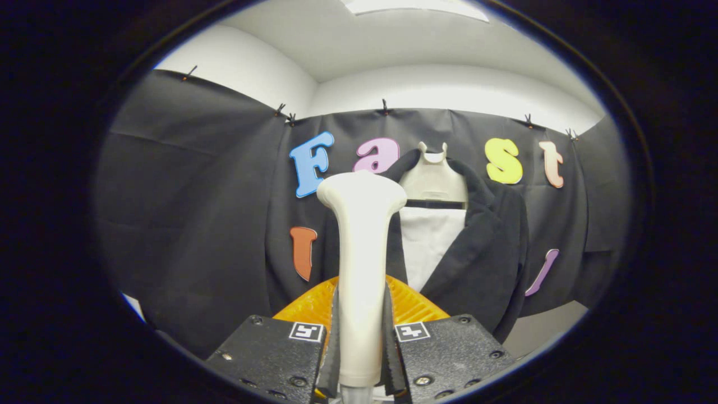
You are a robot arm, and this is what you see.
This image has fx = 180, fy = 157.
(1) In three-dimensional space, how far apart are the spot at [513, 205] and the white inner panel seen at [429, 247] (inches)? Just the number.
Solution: 7.3
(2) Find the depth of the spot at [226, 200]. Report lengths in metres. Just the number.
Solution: 0.579
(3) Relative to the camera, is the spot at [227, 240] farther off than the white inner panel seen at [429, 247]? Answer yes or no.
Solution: yes
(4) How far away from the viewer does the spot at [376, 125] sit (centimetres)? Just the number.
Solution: 83.6
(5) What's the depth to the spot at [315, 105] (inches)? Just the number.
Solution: 55.5
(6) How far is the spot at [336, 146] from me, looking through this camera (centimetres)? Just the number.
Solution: 84.2
